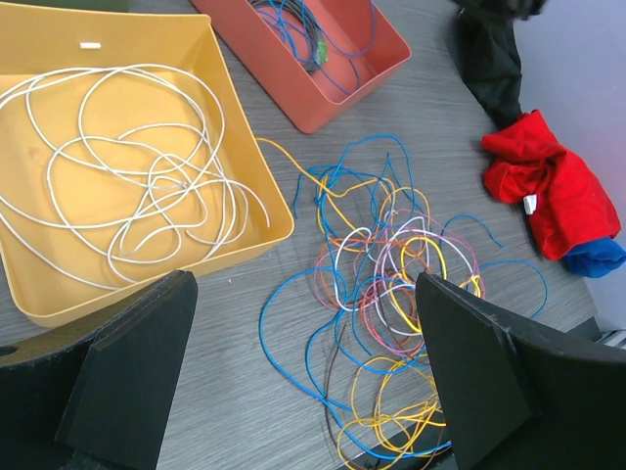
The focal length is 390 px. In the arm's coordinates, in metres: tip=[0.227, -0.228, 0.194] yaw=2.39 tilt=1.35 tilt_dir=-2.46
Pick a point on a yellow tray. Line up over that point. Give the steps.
Yellow tray: pixel (42, 38)
Where the gripper would land: (189, 346)
Gap right in the image ≈ -0.139 m
Gap up in the image ≈ 0.192 m
Image right, in the arm's axes = (cos(yaw), sin(yaw)) = (cos(2.39), sin(2.39)) = (-0.731, 0.683)
Image up, in the arm's axes = (-sin(yaw), cos(yaw)) = (-0.683, -0.731)
Move = gap right × image right + gap up × image up = -0.139 × (-0.731, 0.683) + 0.192 × (-0.683, -0.731) = (-0.030, -0.235) m
Target = tip + move = (0.227, -0.228) + (-0.030, -0.235) = (0.197, -0.463) m
Distance to move = √((-0.030)² + (-0.235)²) = 0.237 m
Lined up before the move (within 0.02 m)? 0.237 ≥ 0.02, so no
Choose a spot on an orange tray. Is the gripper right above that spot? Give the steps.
Orange tray: pixel (311, 102)
Where the gripper would land: (189, 346)
Gap right in the image ≈ 0.076 m
Gap up in the image ≈ 0.231 m
Image right, in the arm's axes = (cos(yaw), sin(yaw)) = (cos(2.39), sin(2.39)) = (-0.731, 0.683)
Image up, in the arm's axes = (-sin(yaw), cos(yaw)) = (-0.683, -0.731)
Move = gap right × image right + gap up × image up = 0.076 × (-0.731, 0.683) + 0.231 × (-0.683, -0.731) = (-0.213, -0.117) m
Target = tip + move = (0.227, -0.228) + (-0.213, -0.117) = (0.014, -0.345) m
Distance to move = √((-0.213)² + (-0.117)²) = 0.243 m
Lined up (within 0.02 m)? 0.243 ≥ 0.02, so no
